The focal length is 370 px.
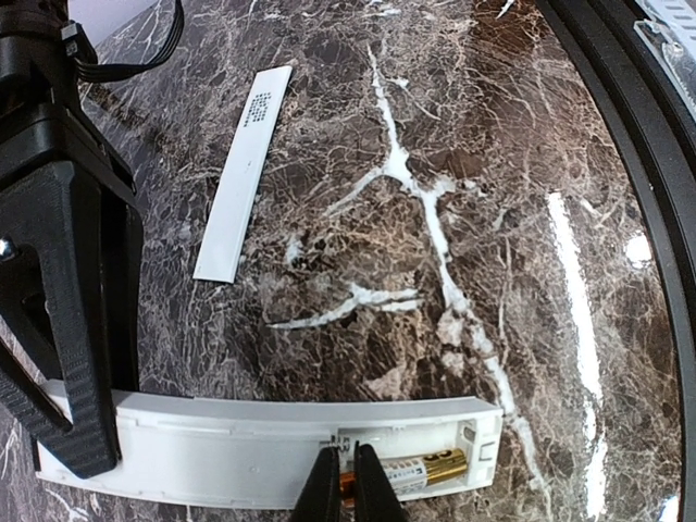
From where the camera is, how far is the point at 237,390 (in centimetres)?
17.1

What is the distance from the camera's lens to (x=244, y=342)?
0.18m

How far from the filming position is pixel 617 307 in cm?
12.3

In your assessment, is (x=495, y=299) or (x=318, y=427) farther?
(x=495, y=299)

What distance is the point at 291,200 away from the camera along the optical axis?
7.67 inches

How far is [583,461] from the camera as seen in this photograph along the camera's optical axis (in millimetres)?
109

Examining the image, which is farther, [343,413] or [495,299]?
[495,299]

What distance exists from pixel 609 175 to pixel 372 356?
138 millimetres

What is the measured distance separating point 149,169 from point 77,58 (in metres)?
0.17

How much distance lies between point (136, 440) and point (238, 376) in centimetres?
9.1

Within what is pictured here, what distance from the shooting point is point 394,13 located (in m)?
0.22

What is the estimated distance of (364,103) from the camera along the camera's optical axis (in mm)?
200

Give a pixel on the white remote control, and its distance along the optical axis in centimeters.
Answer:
[219,450], 8.8 centimeters

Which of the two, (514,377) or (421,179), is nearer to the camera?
(514,377)

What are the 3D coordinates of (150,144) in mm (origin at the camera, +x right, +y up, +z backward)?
(-154, 96, -268)

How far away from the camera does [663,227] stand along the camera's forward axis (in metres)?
0.12

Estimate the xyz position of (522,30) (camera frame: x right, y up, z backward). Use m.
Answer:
(0.112, 0.141, -0.179)

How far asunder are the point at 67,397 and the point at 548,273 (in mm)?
171
